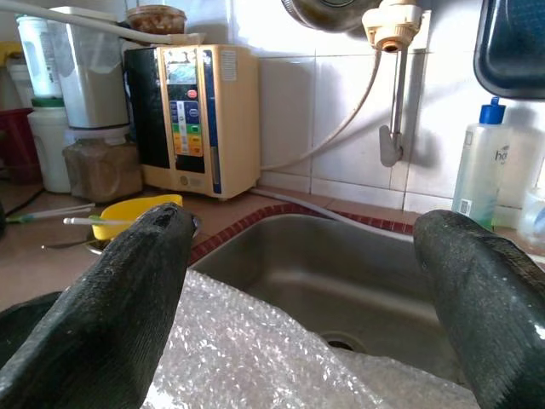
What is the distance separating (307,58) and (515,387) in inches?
26.88

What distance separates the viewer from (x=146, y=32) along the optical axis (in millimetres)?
633

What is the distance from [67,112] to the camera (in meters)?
0.66

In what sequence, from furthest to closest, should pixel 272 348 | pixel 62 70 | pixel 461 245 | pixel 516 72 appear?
pixel 62 70, pixel 516 72, pixel 272 348, pixel 461 245

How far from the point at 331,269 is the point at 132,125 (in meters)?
0.50

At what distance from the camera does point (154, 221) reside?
83 millimetres

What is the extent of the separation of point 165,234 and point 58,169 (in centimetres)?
76.8

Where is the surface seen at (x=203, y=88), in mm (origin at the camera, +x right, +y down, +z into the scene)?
(-121, -194, 595)

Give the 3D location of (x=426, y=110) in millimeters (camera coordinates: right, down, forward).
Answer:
(267, -154, 589)

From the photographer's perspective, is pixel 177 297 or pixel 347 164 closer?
pixel 177 297

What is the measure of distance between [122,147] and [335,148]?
1.387ft

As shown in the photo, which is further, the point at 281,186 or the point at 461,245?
the point at 281,186

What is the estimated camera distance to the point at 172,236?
0.271ft

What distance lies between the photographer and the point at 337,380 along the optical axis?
25.2 cm

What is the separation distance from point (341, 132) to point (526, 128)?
298 millimetres

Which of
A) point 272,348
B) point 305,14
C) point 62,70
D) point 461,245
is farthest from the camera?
point 62,70

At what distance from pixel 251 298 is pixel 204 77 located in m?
0.41

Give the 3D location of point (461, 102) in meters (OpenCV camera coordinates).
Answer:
(0.313, -0.160, 0.561)

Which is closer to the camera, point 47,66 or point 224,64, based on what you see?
point 224,64

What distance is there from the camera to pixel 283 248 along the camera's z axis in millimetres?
674

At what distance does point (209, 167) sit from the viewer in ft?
2.10

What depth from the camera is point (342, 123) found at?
642mm

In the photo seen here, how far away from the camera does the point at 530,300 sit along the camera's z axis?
2.37 inches
